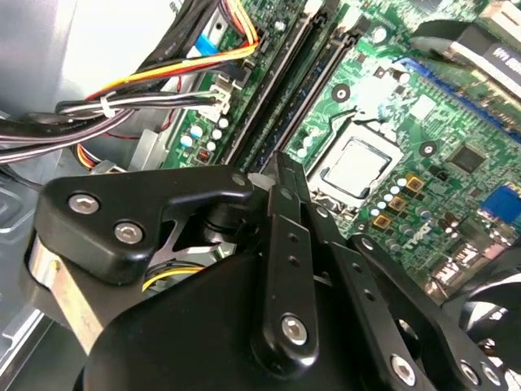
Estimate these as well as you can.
The distance between the lens and the square silver processor at (362, 158) is 22 cm.
The square silver processor at (362, 158) is roughly 6 cm across.
The scene depth at the green motherboard at (431, 155) is 23 cm.
